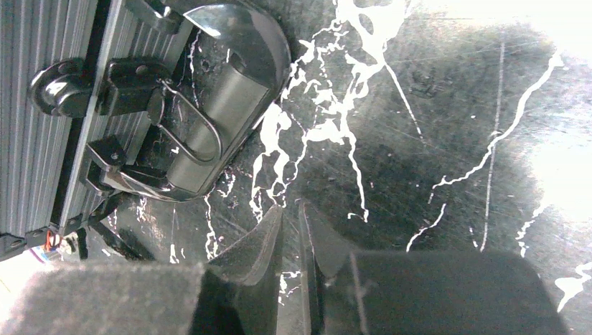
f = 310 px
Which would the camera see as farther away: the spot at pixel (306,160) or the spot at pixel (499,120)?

The spot at pixel (306,160)

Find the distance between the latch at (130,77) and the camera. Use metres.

0.145 m

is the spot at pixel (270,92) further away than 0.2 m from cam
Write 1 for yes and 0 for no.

0

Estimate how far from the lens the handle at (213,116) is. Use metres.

0.152 m

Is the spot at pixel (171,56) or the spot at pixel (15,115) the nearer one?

The spot at pixel (15,115)

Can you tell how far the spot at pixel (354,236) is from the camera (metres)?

0.159 m

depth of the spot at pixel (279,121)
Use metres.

0.161 m

